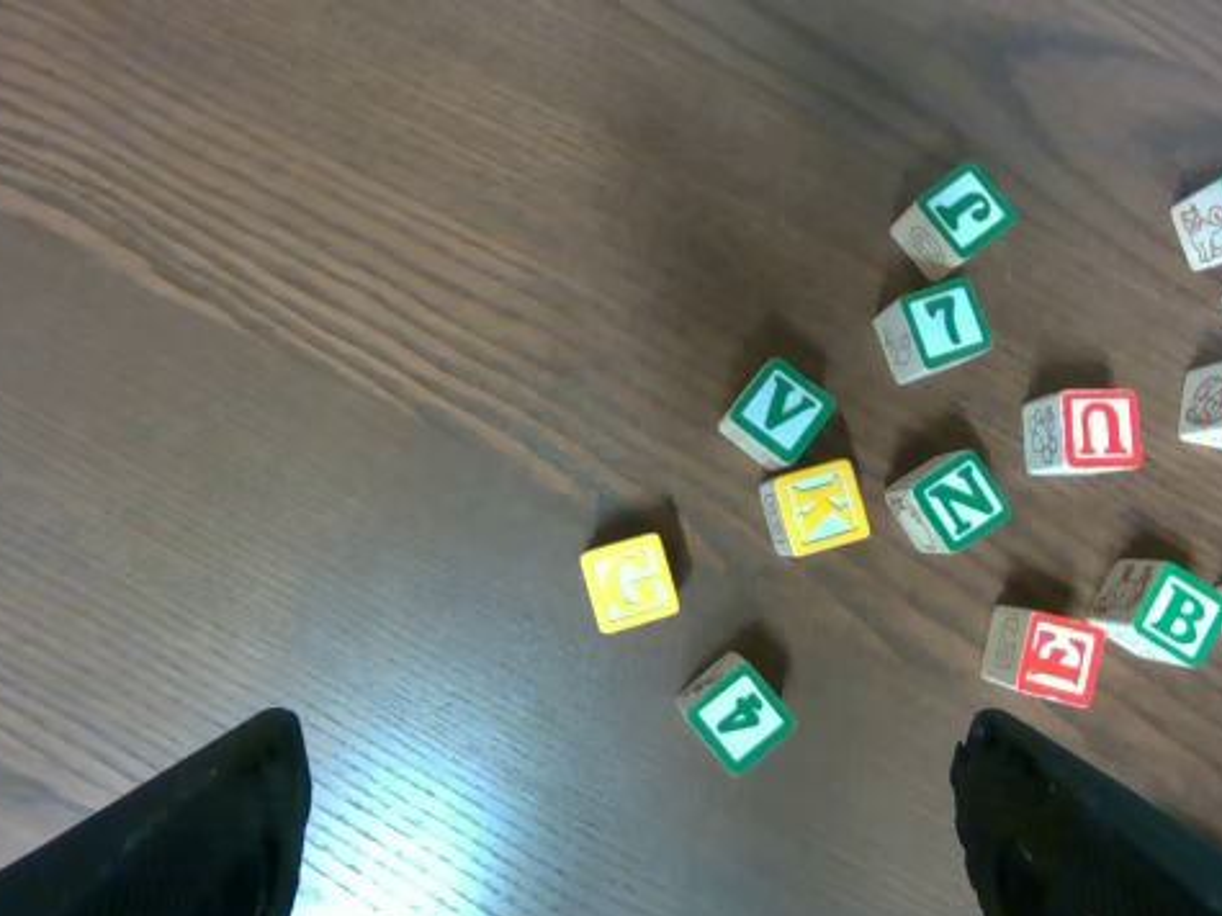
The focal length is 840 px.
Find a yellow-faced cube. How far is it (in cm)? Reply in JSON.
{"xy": [629, 582], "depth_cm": 30.3}
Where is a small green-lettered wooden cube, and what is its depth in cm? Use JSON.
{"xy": [731, 706], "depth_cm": 30.1}
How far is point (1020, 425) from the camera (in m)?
0.345
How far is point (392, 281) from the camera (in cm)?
34.2
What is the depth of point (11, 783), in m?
0.317
